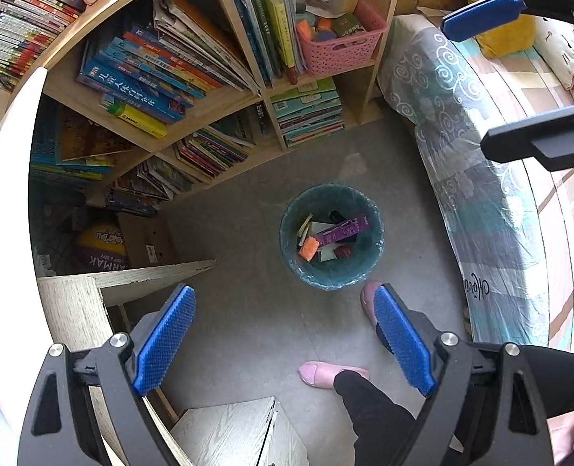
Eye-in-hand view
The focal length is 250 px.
Camera distance of the purple box seen at (340, 231) (centimeters)? Number only.
Answer:
64.7
Can you tell how far the wooden bookshelf seen at (211, 105) is from the camera (centimeters)? Number only.
Answer:
49.4
Camera distance of the orange scrap seen at (309, 249) (centimeters)? Number only.
Answer:
69.8
Camera distance of the teal trash bin seen at (289, 231) (centimeters)? Number only.
Answer:
62.2
Judging by depth only, is the patterned cover seen at (486, 199) nearer to the viewer than the cardboard box seen at (146, 239)?
Answer:
Yes
